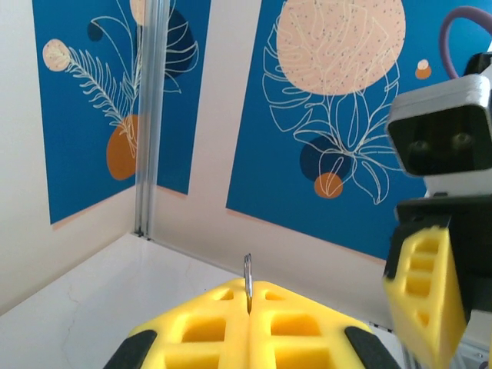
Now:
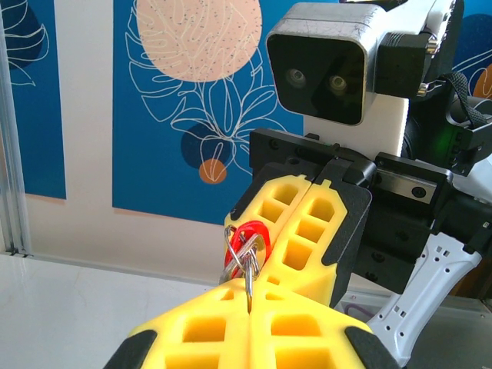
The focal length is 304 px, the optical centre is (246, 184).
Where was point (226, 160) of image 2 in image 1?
[344, 175]
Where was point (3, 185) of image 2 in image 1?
[142, 176]
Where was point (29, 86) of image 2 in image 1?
[176, 93]
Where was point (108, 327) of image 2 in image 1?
hidden
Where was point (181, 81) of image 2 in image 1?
[309, 94]
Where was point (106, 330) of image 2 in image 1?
hidden
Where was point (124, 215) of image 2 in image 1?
[235, 217]
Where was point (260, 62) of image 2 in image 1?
[396, 77]
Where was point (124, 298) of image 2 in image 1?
hidden
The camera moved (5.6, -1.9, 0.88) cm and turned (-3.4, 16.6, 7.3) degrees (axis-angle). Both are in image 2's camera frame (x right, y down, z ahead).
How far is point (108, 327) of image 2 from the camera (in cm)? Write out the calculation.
Same point in image 1: hidden, so can't triangulate
Depth ≈ 56.7 cm
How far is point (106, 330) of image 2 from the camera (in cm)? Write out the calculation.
Same point in image 1: hidden, so can't triangulate
Depth ≈ 56.0 cm
